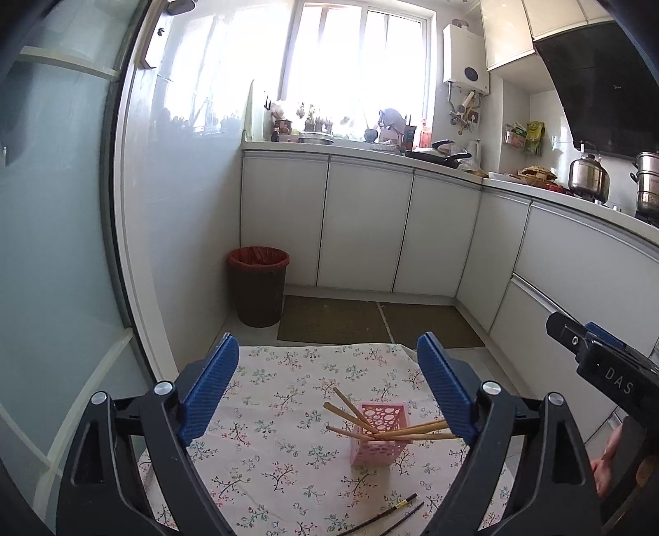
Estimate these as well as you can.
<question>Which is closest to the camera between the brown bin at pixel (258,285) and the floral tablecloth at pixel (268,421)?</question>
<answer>It looks like the floral tablecloth is nearer.</answer>
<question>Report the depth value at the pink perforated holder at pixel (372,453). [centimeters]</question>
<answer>It's about 29.9 centimeters away.</answer>
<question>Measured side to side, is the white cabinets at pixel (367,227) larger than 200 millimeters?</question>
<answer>Yes.</answer>
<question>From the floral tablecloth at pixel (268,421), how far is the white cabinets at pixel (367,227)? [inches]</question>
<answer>That's roughly 38.6 inches.</answer>
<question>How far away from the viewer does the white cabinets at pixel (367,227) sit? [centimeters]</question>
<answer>It's roughly 120.1 centimeters from the lens.</answer>
